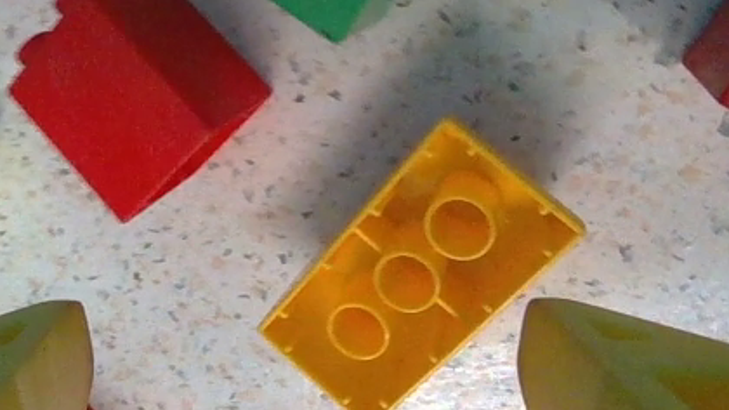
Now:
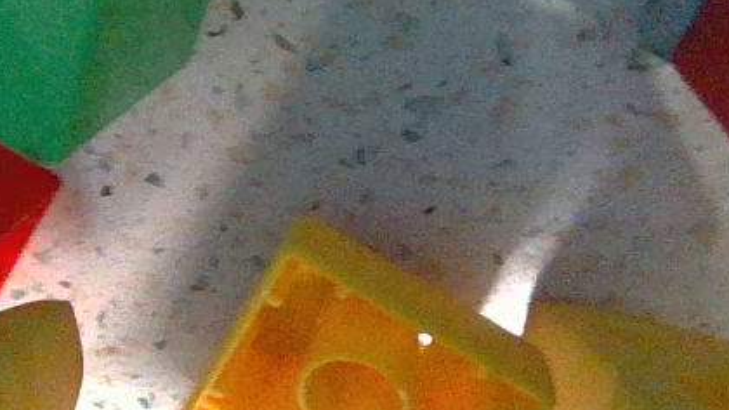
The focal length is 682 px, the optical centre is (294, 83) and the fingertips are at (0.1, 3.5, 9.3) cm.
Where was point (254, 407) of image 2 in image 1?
[387, 237]
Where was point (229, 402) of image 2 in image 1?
[371, 232]
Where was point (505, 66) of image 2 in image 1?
[581, 50]
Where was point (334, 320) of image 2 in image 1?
[456, 179]
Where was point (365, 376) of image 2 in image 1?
[471, 212]
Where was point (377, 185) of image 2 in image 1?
[485, 116]
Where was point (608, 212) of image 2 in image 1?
[629, 153]
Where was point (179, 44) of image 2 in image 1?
[378, 8]
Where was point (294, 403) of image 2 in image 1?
[419, 229]
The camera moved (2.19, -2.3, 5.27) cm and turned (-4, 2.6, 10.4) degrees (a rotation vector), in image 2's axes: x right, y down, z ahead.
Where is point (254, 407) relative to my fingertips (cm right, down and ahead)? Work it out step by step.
Match in image 1: (387, 237)
Lens distortion: small
Corrected for the turn = (387, 237) rotated by (4, -2.6, -10.4) degrees = (376, 171)
Shift in y = 171 - 407 = -236 px
Pixels from centre = 171 - 83 = 88 px
Depth = (focal length * move down - pixels from centre * move ahead) / shift = (682 * (-2.3) - 88 * 5.27) / (-236) = (-1568.6 - 463.76) / (-236) = -2032.36 / (-236) = 8.6 cm
Right of the camera = (x - centre x) * depth / focal length = (254 - 294) * 8.6 / 682 = -0.5 cm
Down from the camera = (y - centre y) * depth / focal length = (407 - 83) * 8.6 / 682 = 4.1 cm
From the fingertips = (right, down, depth) - fingertips = (-0.5, 4.1, 8.6) - (0.1, 3.5, 9.3) = (-0.6, 0.6, -0.7) cm
If I closed now, would that point be between the fingertips? yes
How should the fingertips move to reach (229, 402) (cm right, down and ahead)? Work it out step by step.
Match in image 1: (371, 232)
Lens distortion: small
Corrected for the turn = (371, 232) rotated by (4, -2.6, -10.4) degrees = (360, 169)
Shift in y = 169 - 402 = -233 px
Pixels from centre = 169 - 83 = 86 px
Depth = (focal length * move down - pixels from centre * move ahead) / shift = (682 * (-2.3) - 86 * 5.27) / (-233) = (-1568.6 - 453.22) / (-233) = -2021.82 / (-233) = 8.7 cm
Right of the camera = (x - centre x) * depth / focal length = (229 - 294) * 8.7 / 682 = -0.8 cm
Down from the camera = (y - centre y) * depth / focal length = (402 - 83) * 8.7 / 682 = 4.1 cm
From the fingertips = (right, down, depth) - fingertips = (-0.8, 4.1, 8.7) - (0.1, 3.5, 9.3) = (-0.9, 0.6, -0.6) cm
If I closed now, would that point be between the fingertips? yes
